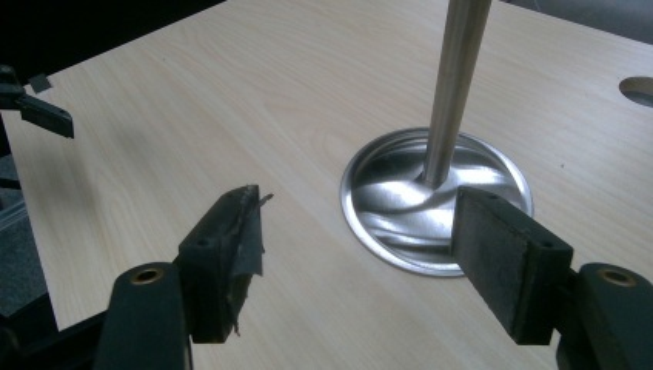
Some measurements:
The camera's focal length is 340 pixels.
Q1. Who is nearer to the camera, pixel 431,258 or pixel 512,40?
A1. pixel 431,258

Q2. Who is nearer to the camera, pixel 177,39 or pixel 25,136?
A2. pixel 25,136

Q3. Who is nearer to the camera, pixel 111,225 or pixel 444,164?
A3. pixel 444,164

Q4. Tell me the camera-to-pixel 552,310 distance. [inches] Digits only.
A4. 2.7

